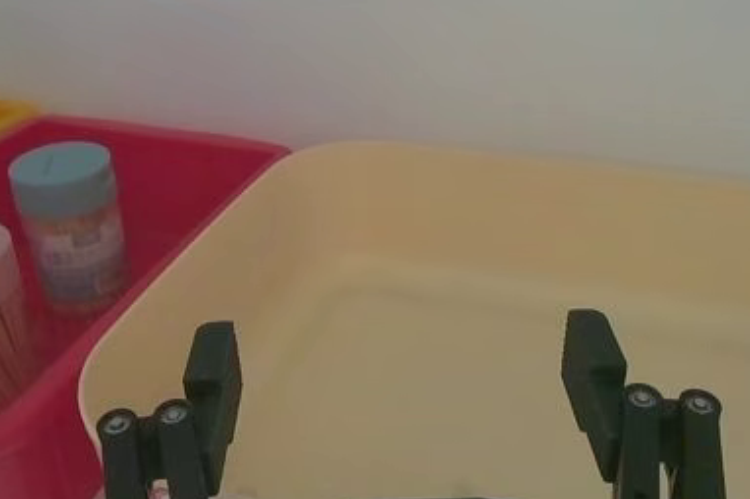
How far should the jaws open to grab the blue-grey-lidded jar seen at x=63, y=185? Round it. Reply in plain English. Probably around 4 cm.
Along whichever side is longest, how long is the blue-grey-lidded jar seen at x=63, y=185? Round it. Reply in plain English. close to 9 cm
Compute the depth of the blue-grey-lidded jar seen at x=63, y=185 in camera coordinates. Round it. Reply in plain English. About 37 cm from the camera.
